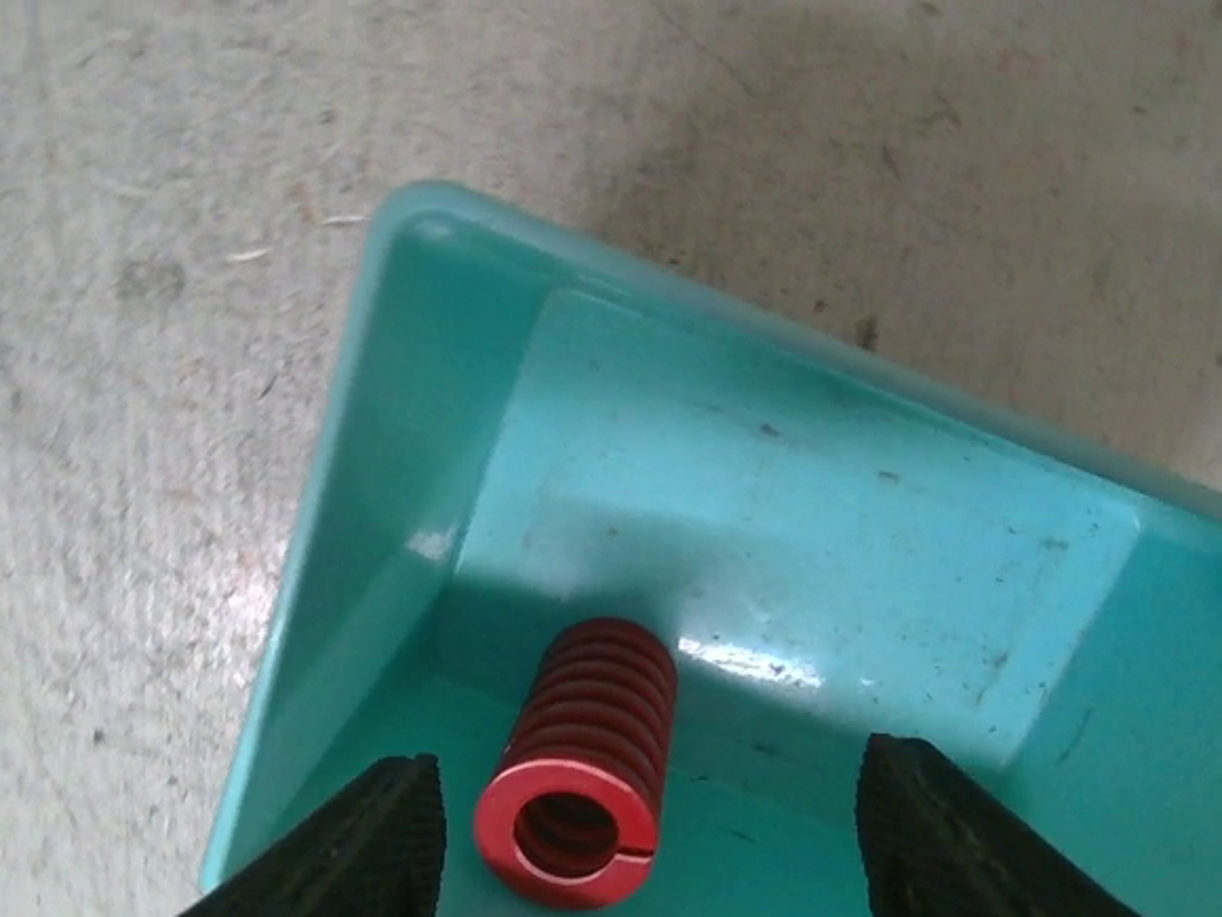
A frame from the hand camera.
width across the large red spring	27 millimeters
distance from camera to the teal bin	163 millimeters
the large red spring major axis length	55 millimeters
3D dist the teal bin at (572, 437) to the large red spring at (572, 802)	68 millimeters
